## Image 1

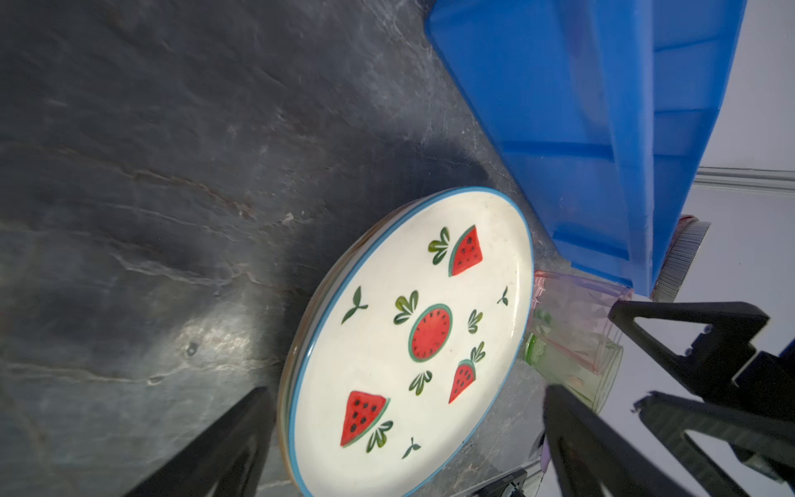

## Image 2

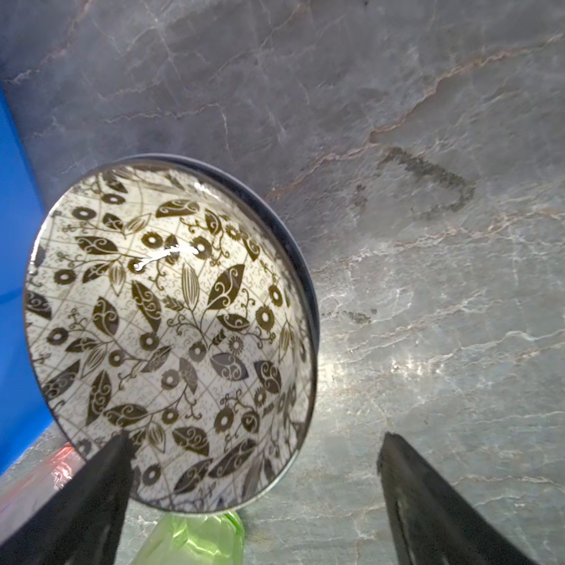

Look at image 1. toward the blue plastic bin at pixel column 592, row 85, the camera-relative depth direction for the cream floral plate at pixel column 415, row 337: closer
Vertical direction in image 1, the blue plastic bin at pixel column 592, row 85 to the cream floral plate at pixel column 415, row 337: down.
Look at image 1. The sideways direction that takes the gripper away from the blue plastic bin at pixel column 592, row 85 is left.
